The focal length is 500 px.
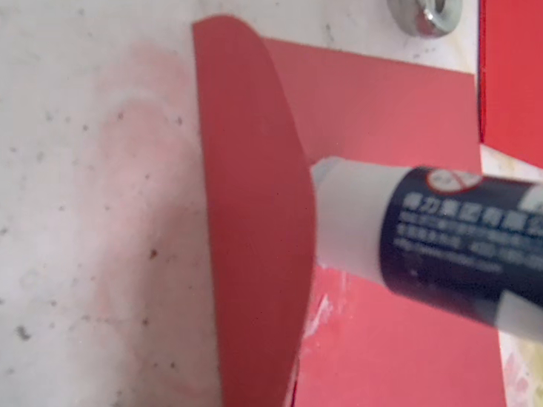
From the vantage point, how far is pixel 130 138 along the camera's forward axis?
87 millimetres

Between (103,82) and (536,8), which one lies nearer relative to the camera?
(103,82)

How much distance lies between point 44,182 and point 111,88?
0.02 metres

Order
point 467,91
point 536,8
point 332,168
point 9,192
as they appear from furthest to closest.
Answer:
point 536,8
point 467,91
point 332,168
point 9,192

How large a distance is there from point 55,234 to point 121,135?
0.065 feet

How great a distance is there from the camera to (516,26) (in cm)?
19.2

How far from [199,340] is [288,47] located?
0.06 m

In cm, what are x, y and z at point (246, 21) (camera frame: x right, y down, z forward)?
(-0.6, -3.6, 10.6)

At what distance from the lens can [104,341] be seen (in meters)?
0.08

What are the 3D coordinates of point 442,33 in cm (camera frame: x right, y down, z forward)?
(4.7, -4.4, 14.3)

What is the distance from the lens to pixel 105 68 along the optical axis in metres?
0.09

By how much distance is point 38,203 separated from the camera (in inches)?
2.99

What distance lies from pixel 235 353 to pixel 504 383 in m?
0.12

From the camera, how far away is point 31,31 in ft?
0.25

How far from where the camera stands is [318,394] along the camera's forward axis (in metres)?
0.12

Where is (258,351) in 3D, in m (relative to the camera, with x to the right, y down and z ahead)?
(-0.003, 0.026, 0.093)

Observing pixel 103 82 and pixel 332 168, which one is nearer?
pixel 103 82

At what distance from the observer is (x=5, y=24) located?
74 millimetres

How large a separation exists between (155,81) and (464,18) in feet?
0.40

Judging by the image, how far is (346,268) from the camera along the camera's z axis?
0.11 metres

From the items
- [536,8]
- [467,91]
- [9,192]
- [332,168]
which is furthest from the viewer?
[536,8]

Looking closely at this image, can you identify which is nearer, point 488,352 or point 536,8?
point 488,352

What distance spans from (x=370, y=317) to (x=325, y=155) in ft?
0.14
